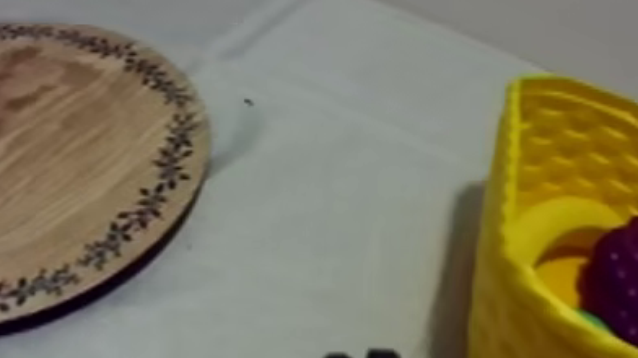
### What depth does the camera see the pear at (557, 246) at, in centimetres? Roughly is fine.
39

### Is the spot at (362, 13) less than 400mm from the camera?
no

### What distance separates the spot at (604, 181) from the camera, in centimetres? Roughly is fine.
41

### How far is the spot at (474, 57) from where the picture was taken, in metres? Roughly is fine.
0.60

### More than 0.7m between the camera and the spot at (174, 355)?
no

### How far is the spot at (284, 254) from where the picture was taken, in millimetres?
360

